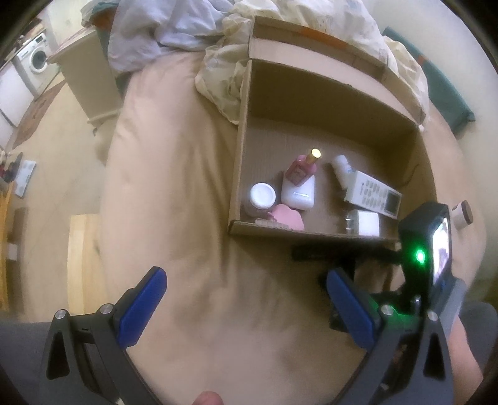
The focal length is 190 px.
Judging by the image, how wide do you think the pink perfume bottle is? approx. 2.5 centimeters
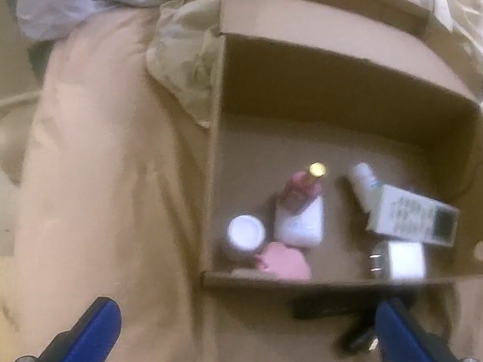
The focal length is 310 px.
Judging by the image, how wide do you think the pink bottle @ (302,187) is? approx. 2.6 centimeters
